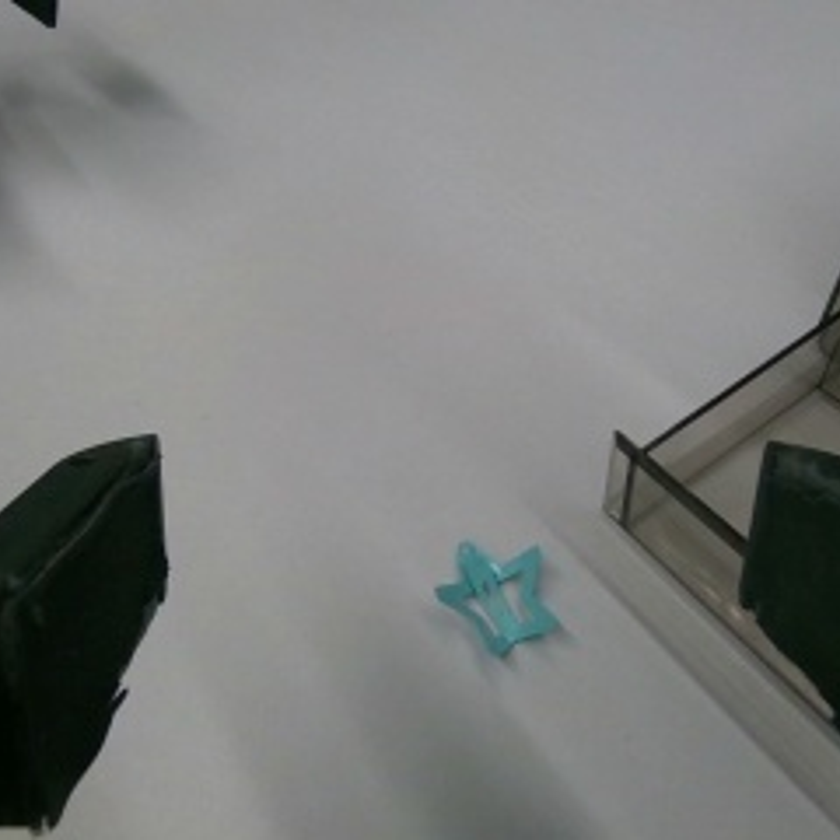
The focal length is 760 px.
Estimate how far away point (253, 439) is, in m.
0.207
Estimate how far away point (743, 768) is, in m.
0.140
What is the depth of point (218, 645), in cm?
17.0
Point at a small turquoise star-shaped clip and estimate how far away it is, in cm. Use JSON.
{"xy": [491, 596], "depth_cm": 16.8}
